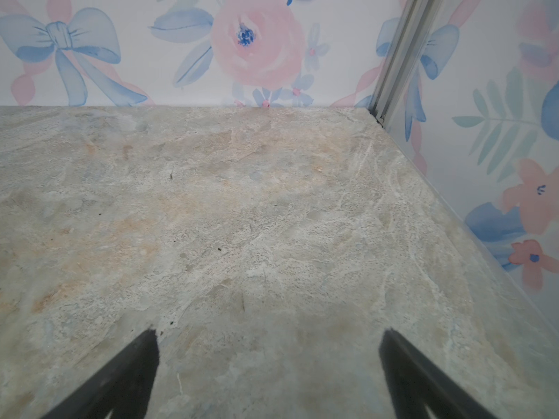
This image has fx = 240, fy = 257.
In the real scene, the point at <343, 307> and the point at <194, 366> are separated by 0.114 m, point to point.
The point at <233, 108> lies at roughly 0.384 m from the camera.
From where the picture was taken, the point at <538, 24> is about 0.236 m away.
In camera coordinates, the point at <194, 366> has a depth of 0.152 m.
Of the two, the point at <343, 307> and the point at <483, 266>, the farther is the point at <483, 266>.
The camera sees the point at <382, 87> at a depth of 0.426 m.
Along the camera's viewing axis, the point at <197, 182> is 0.262 m out.
